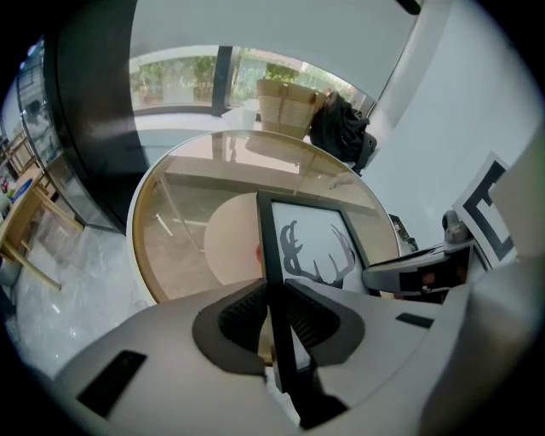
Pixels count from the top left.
Which sits in front relative to the camera, the spot at pixel (x=300, y=238) or the spot at pixel (x=204, y=111)? Answer in a sentence.
In the depth comparison of the spot at pixel (x=300, y=238) and the spot at pixel (x=204, y=111), the closer one is the spot at pixel (x=300, y=238).
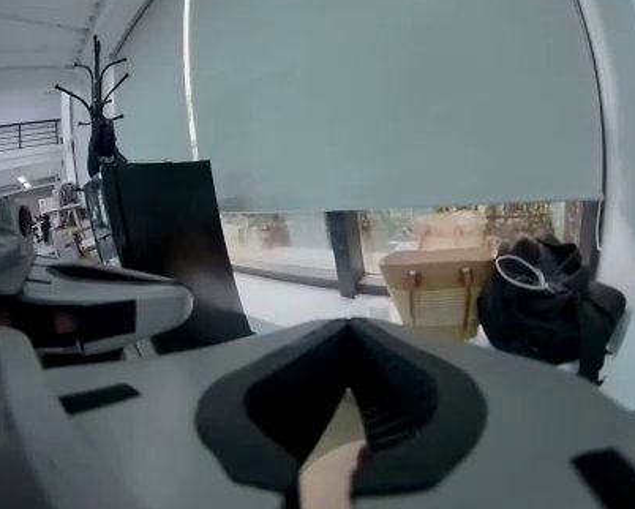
Which sits in front relative to the camera, the spot at pixel (x=368, y=71) or the spot at pixel (x=563, y=176)? Answer in a sentence.
In the depth comparison of the spot at pixel (x=368, y=71) and the spot at pixel (x=563, y=176), the closer one is the spot at pixel (x=563, y=176).
